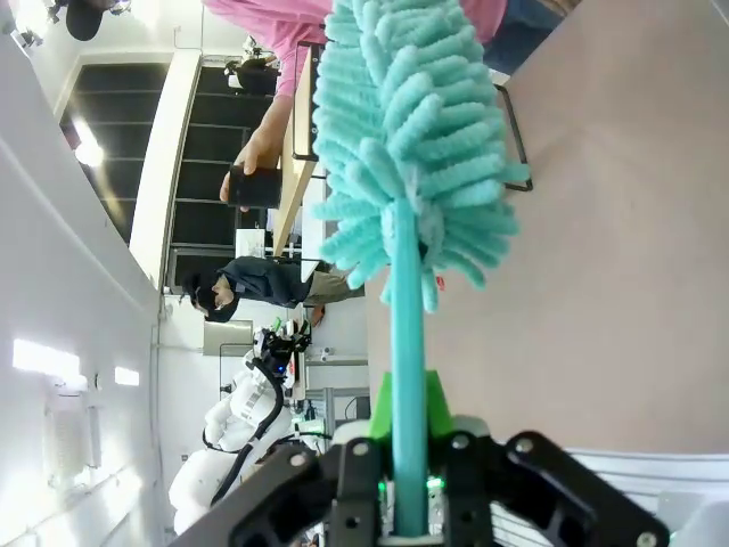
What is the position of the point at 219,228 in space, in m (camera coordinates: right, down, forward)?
(-2.050, -0.837, 5.939)

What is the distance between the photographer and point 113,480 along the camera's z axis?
3.11m

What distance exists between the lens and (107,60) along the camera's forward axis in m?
5.29

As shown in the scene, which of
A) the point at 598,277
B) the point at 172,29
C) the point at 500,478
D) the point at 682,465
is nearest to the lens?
the point at 500,478

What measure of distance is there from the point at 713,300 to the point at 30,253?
2760 millimetres

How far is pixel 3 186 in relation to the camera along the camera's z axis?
149.8 centimetres

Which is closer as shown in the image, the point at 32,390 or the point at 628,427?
the point at 628,427

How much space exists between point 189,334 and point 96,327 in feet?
8.21

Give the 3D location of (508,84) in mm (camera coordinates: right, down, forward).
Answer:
(259, -339, 616)

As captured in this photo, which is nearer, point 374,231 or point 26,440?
point 374,231

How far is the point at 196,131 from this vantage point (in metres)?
5.96

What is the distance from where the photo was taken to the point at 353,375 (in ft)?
11.07

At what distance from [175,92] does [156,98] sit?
1.071 ft

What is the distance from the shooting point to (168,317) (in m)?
5.47

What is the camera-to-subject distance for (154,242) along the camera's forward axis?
5.39 metres

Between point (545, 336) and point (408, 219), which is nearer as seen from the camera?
point (408, 219)

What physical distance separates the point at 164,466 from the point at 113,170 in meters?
4.35

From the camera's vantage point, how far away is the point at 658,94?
0.34 metres

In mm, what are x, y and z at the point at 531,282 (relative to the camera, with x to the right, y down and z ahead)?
(259, -3, 576)

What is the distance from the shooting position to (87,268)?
9.298ft

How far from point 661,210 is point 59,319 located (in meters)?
3.10

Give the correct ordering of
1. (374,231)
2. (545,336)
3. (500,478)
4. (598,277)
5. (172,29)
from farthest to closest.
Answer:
(172,29), (545,336), (598,277), (374,231), (500,478)

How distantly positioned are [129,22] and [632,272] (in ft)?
22.99
